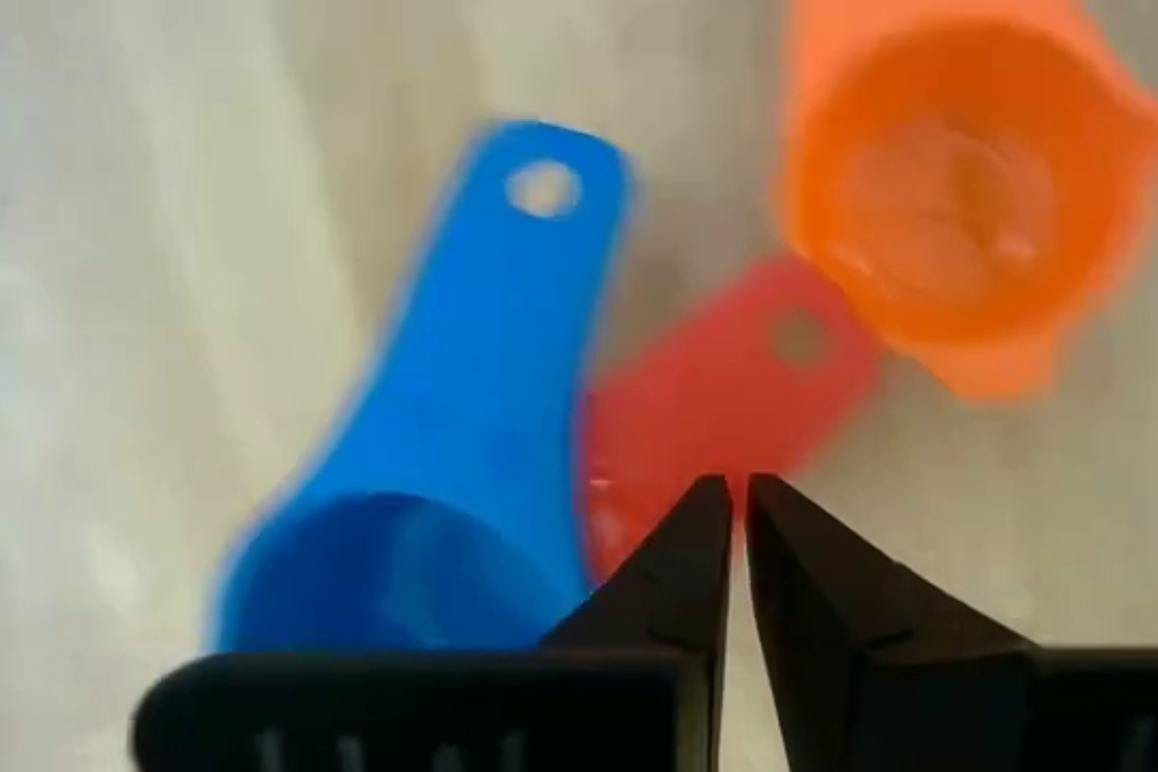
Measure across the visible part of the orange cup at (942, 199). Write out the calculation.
True span ≈ 5.9 cm
Endpoints: (783, 199), (1154, 199)
Span in the image = 1154 - 783 = 371 px
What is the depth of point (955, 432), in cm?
15.1
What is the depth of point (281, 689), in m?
0.04
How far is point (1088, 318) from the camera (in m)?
0.14
